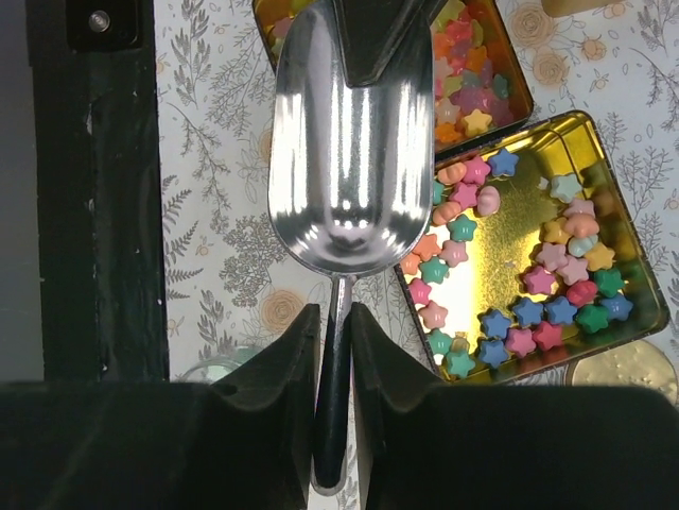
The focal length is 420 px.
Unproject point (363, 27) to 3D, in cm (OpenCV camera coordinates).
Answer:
(0.8, -8.2, 14.5)

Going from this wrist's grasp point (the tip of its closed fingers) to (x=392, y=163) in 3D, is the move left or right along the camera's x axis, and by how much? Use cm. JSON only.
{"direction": "right", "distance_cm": 2.0}

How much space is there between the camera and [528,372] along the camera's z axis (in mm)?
311

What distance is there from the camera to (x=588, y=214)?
0.322 metres

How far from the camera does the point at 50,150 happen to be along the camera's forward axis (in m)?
0.389

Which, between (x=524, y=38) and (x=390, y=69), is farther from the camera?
(x=524, y=38)

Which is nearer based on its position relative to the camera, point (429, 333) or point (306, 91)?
point (306, 91)

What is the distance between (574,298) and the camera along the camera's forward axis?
327 millimetres

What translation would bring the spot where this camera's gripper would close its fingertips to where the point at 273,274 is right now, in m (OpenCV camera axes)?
(-0.058, -0.006, 0.221)

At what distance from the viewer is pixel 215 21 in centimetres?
37.6

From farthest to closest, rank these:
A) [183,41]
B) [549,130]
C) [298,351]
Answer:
[183,41] → [549,130] → [298,351]

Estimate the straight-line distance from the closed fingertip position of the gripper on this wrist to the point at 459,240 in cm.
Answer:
21.8

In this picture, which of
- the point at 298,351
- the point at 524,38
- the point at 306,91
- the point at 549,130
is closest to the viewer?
the point at 298,351

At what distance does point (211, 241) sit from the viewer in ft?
1.232

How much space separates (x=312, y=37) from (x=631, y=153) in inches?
12.63

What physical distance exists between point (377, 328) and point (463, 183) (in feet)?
0.833

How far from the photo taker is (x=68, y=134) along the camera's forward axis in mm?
388

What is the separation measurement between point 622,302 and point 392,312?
182 mm

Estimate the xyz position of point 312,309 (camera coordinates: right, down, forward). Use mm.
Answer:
(-9, 16, 135)

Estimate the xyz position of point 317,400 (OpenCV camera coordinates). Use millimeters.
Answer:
(-6, 38, 114)

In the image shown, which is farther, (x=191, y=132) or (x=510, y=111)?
(x=191, y=132)

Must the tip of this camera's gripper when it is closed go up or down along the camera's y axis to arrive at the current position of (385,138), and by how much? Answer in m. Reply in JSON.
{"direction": "up", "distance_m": 0.062}

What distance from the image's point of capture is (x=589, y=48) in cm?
34.8

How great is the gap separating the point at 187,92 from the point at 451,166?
0.245 metres

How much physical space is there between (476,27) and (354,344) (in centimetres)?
33.2

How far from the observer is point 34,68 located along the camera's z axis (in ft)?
1.284

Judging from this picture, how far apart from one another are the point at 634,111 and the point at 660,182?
63mm
